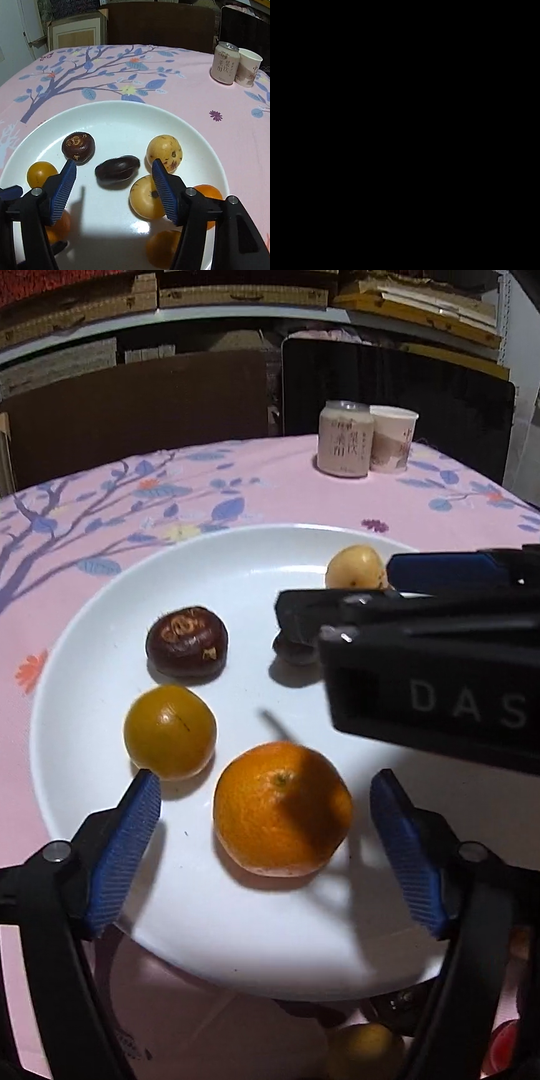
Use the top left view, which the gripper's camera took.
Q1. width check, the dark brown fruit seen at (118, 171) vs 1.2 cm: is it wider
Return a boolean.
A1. true

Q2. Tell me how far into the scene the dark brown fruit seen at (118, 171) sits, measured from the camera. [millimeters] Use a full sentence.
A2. The estimated depth of the dark brown fruit seen at (118, 171) from the camera is 143 mm.

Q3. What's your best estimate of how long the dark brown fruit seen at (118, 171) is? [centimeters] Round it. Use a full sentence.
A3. Along its longest axis, the dark brown fruit seen at (118, 171) measures 5 cm.

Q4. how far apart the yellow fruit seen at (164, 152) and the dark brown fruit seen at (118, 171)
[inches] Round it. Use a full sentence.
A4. The Euclidean distance from the yellow fruit seen at (164, 152) to the dark brown fruit seen at (118, 171) measures 2 in.

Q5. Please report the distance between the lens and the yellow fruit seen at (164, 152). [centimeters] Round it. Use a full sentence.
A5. In camera coordinates, the yellow fruit seen at (164, 152) has a depth of 14 cm.

